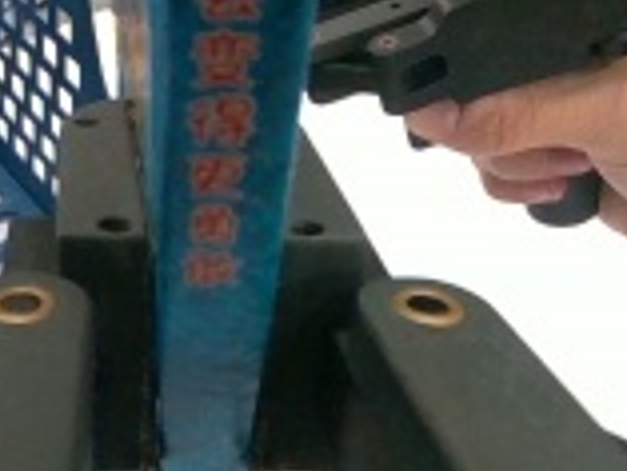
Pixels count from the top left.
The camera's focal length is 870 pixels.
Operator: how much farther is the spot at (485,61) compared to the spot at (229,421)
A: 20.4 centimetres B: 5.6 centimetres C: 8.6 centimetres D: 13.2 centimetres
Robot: D
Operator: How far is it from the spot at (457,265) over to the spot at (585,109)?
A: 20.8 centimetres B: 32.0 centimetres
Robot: A
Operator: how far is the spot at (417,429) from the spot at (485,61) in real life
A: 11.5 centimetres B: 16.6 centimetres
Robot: B
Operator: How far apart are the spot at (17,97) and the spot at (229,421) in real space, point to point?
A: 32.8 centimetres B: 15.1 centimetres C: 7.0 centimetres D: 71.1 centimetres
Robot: A
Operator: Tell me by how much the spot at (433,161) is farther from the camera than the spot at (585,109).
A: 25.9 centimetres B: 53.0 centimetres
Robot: A
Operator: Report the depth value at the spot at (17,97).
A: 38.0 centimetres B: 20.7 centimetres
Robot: A
